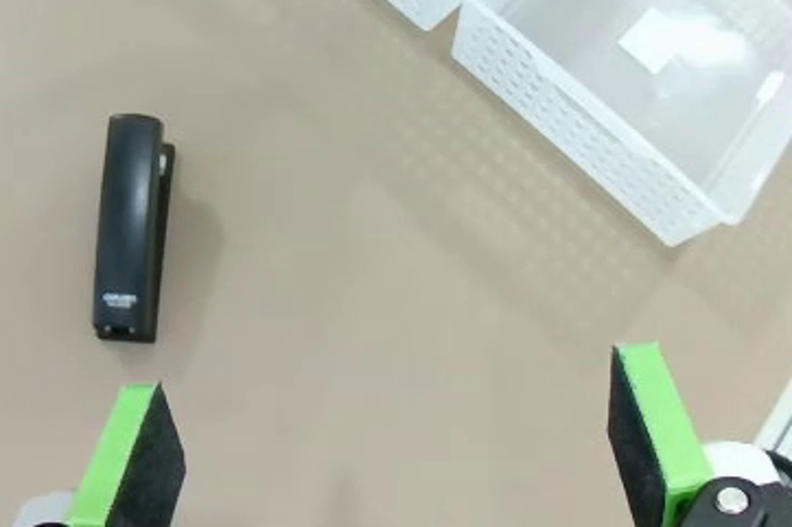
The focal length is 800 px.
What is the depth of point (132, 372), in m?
0.412
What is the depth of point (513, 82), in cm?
47.9
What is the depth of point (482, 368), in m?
0.432
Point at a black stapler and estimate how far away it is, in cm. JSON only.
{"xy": [136, 189], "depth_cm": 40.1}
